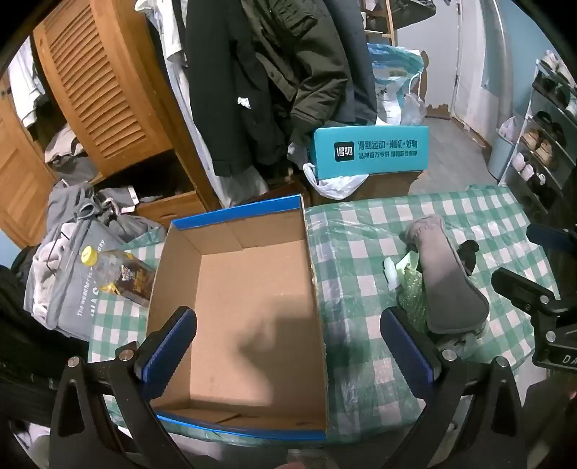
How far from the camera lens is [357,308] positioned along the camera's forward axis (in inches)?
12.23

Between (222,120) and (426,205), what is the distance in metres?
0.52

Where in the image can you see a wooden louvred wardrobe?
(101, 82)

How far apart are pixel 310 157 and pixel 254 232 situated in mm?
328

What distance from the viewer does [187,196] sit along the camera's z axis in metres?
0.79

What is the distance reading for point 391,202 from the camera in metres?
0.41

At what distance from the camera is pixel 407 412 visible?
20.2cm

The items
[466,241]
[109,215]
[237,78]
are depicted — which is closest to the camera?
[466,241]

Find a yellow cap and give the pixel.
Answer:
(89, 256)

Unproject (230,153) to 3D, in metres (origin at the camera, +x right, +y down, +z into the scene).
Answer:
(-0.151, -0.240, 0.545)

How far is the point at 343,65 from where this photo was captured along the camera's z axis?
14.12 inches

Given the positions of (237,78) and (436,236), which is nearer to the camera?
(436,236)

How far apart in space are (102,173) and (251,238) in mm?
779

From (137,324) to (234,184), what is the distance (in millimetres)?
572

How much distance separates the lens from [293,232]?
1.246ft

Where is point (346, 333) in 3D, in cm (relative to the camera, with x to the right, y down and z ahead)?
(8.4, 12.9, 29.0)

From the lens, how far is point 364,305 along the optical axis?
31.3 centimetres

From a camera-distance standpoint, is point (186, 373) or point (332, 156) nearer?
point (186, 373)

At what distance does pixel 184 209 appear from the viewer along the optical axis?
2.773 feet
